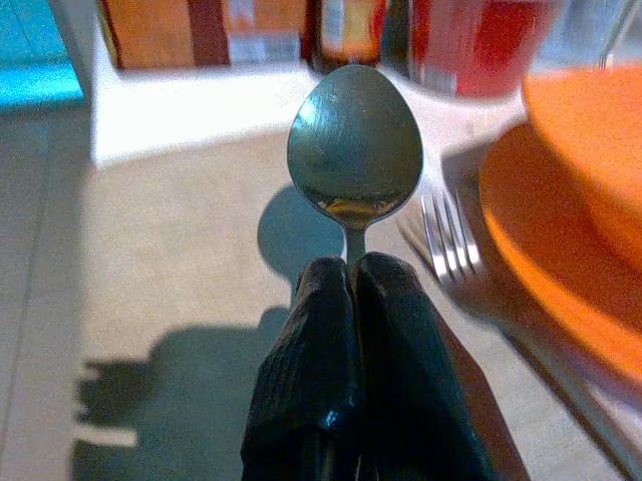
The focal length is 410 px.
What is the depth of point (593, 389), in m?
0.151
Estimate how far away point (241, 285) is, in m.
0.185
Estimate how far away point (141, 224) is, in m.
0.214
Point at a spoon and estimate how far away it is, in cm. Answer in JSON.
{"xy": [353, 146], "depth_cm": 13.3}
